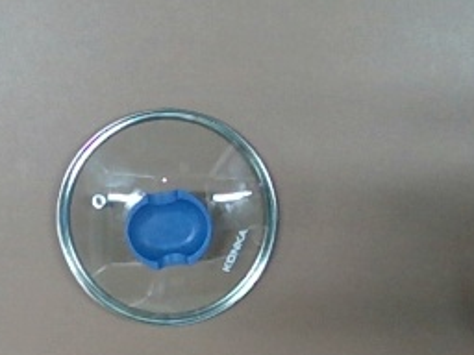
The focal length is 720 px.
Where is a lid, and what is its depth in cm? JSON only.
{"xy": [167, 200], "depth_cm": 51.9}
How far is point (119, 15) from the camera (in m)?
0.540
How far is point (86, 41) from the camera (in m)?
0.544
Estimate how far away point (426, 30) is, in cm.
54.2
